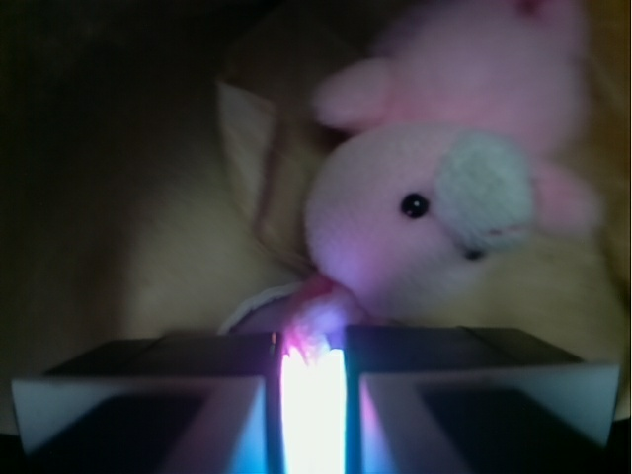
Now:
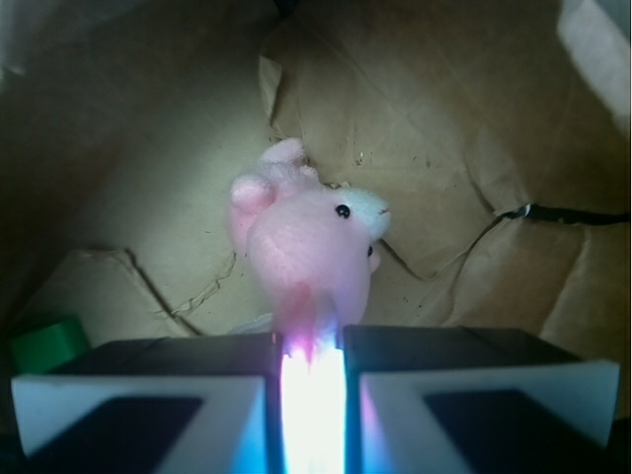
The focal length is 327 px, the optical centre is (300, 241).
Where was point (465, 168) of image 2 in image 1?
[595, 250]
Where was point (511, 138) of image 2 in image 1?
out of view
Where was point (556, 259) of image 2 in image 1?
out of view
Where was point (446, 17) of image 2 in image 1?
out of view
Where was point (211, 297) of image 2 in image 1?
out of view
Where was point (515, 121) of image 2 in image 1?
out of view
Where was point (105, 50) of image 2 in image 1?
out of view
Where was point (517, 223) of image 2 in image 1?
out of view
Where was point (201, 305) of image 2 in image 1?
out of view
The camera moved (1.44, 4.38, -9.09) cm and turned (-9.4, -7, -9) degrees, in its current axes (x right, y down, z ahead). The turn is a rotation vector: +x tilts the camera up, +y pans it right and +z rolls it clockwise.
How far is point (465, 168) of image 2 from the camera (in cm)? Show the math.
Same point in image 1: (595, 250)
Lens distortion: too large to triangulate
Depth by eye ≈ 17.6 cm
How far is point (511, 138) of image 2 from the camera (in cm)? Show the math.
Same point in image 1: out of view, so can't triangulate
Depth by eye ≈ 14.9 cm
